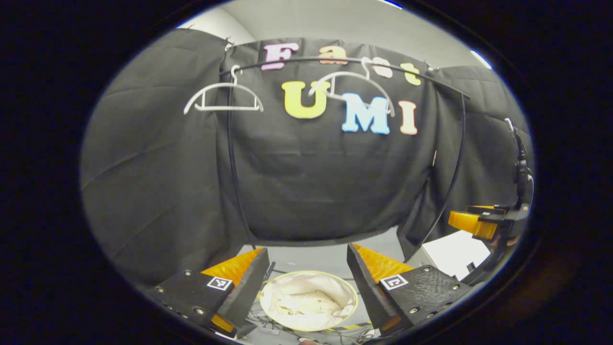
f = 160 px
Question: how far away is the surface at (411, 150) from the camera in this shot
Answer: 1017 mm

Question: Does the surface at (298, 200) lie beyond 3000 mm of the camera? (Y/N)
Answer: N

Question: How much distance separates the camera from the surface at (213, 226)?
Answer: 935 mm

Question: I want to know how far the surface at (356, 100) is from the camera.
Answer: 913 mm

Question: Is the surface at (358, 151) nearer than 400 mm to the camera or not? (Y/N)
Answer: N

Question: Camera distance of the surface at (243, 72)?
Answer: 866 mm

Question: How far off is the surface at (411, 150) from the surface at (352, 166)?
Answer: 547 mm

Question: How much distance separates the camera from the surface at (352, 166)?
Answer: 1060 mm

